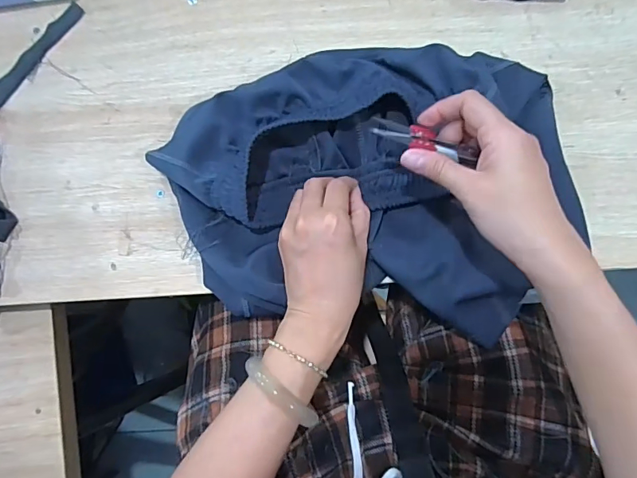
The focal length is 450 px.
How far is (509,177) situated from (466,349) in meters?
0.196

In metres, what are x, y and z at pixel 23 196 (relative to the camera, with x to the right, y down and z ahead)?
(-0.291, -0.042, 0.441)

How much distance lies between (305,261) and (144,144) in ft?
0.715

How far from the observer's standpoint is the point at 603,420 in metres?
0.294

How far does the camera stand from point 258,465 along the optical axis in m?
0.305

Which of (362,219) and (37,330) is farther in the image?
(37,330)

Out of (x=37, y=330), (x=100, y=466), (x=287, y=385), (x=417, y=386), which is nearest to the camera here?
(x=287, y=385)

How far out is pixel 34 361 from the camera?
457 millimetres

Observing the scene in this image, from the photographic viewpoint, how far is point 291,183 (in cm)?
40.9

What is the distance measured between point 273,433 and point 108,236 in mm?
249

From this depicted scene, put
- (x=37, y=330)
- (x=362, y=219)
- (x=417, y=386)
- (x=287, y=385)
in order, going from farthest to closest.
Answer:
(x=37, y=330) → (x=417, y=386) → (x=362, y=219) → (x=287, y=385)

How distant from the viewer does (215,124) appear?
395 mm

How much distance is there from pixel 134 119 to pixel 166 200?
0.091m

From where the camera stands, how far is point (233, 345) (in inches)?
17.17

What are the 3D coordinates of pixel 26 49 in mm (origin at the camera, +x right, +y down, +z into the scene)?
(-298, -193, 456)

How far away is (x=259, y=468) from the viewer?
306 mm

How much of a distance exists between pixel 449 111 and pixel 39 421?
0.483m

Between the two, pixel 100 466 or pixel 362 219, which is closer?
pixel 362 219

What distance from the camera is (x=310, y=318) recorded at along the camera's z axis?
0.336 m

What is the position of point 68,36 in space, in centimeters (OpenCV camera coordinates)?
(-25.7, -20.9, 46.1)

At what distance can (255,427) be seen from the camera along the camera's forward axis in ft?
1.019

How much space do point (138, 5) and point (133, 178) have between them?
0.183 meters

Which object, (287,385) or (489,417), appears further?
(489,417)
